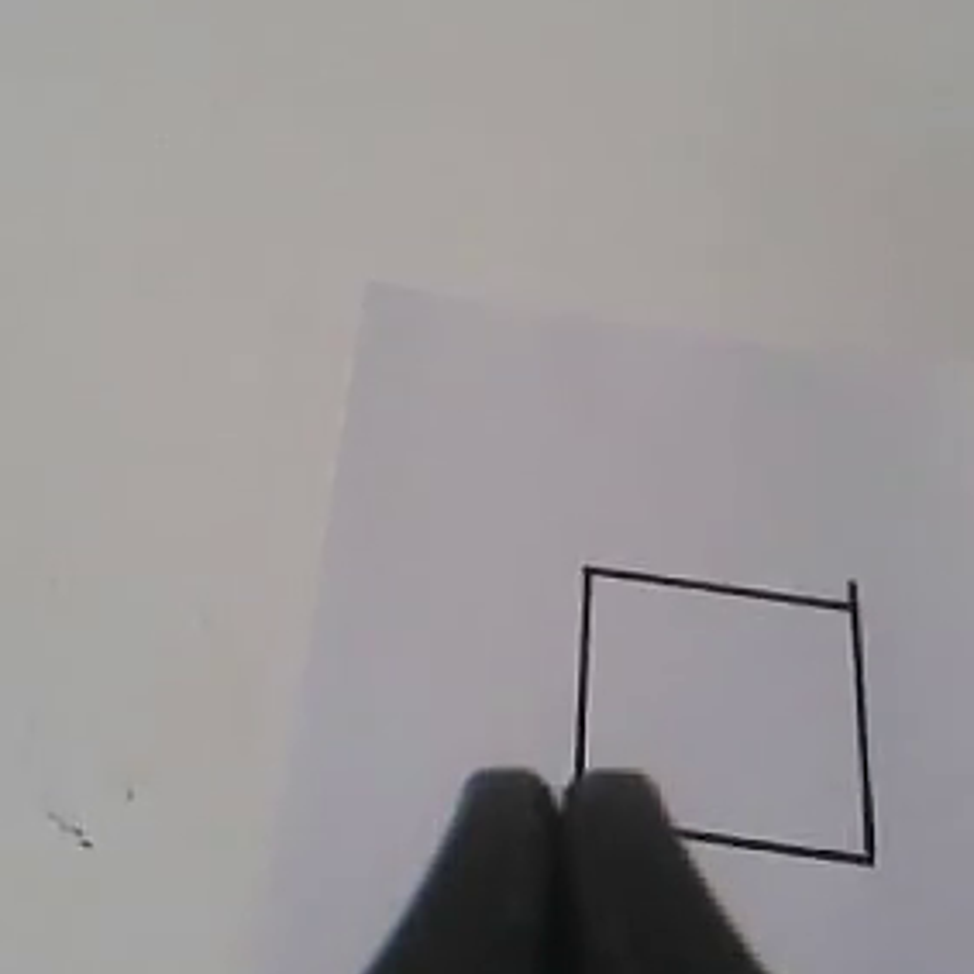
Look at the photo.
> Swinging the camera to the left, is the drawn square lost from view earlier or later than the middle of the current shot?
earlier
> If the image were mistakenly rotated 180 degrees, which side of centre would the drawn square land on, right or left?
left
